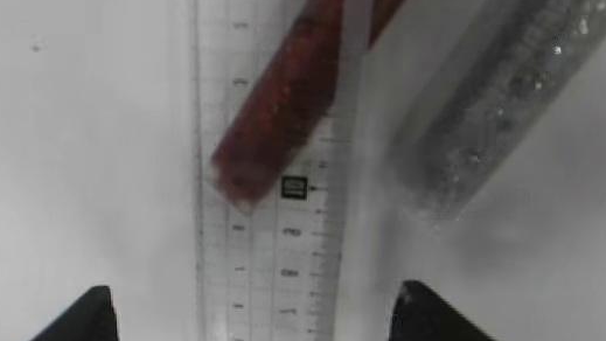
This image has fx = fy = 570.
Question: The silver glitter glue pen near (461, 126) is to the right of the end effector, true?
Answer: Yes.

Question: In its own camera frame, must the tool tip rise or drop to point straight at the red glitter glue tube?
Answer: up

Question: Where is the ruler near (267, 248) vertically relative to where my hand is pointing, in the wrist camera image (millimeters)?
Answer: up: 12

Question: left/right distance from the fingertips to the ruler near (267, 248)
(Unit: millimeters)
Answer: right: 4

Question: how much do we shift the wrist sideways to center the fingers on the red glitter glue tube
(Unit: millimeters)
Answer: right: 7

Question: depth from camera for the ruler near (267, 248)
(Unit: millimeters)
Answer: 117

